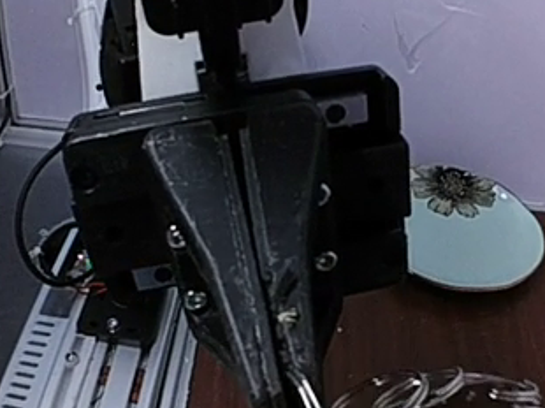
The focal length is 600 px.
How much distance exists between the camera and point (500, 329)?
52.5 centimetres

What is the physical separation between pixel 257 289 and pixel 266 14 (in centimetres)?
6.7

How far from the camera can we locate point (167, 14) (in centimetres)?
13.8

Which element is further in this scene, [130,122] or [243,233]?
[130,122]

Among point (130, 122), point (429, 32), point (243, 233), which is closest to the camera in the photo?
point (243, 233)

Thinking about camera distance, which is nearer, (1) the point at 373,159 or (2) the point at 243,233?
(2) the point at 243,233

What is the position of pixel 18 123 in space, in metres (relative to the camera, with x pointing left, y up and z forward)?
(0.331, 0.097, 0.723)

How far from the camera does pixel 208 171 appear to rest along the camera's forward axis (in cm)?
14.0

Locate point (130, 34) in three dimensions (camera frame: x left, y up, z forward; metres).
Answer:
(0.073, 0.083, 0.287)

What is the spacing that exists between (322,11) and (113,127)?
51.4 centimetres

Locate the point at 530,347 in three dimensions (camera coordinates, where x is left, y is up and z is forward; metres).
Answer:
(-0.235, -0.137, 0.508)

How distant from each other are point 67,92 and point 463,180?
1.618ft

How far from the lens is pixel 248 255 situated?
0.124 m

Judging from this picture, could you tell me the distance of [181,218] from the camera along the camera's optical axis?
0.132 meters

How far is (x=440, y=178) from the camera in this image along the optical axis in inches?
26.69

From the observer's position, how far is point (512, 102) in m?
0.659

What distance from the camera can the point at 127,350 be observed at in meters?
0.491

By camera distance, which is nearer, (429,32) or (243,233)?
(243,233)

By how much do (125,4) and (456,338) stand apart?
1.318 feet

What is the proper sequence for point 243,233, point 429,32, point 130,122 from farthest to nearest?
point 429,32 > point 130,122 > point 243,233

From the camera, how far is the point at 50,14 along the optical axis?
646 mm

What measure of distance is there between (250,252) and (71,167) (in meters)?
0.062

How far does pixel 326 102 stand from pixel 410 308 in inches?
16.21
